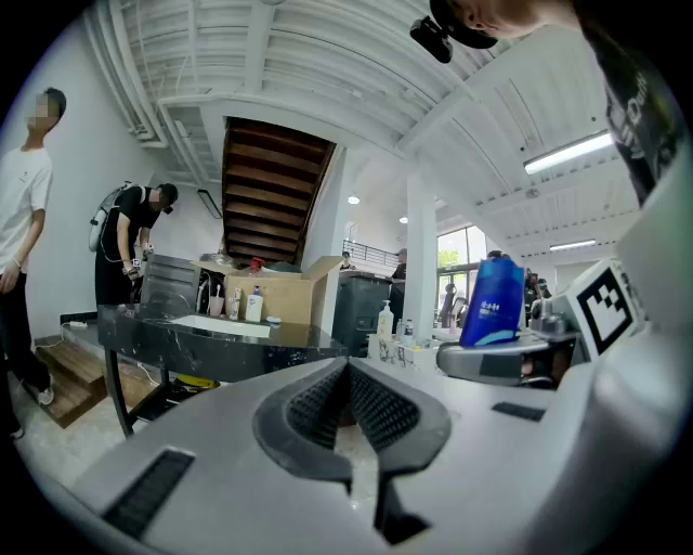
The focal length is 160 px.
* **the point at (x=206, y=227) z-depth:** 2.90 m
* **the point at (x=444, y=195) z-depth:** 2.10 m
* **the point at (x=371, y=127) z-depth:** 1.45 m
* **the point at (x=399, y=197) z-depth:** 2.85 m
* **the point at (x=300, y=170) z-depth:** 1.87 m
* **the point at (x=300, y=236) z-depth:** 2.69 m
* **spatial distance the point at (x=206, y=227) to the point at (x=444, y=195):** 4.65 m
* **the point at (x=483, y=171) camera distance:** 1.73 m
